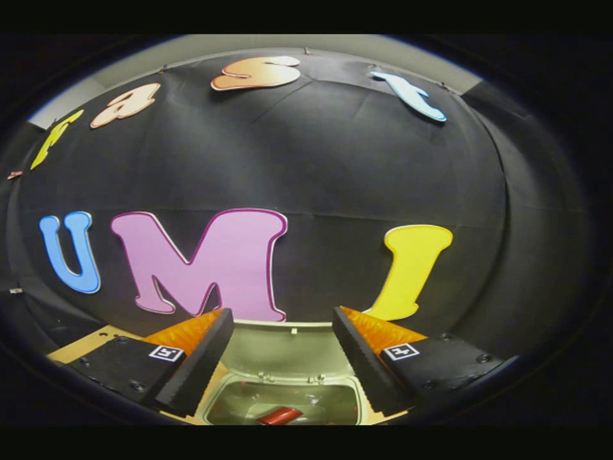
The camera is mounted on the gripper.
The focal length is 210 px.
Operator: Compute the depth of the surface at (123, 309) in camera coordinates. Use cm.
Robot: 33.3 centimetres
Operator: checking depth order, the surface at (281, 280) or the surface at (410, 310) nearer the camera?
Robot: the surface at (281, 280)
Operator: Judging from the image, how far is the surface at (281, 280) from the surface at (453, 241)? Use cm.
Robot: 39.3 centimetres
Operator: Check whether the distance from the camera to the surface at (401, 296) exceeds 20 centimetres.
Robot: yes
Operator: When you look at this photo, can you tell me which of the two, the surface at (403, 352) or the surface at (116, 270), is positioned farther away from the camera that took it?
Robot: the surface at (116, 270)
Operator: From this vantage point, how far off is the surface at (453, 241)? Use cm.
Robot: 37.3 centimetres
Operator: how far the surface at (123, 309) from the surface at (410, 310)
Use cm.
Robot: 76.4 centimetres
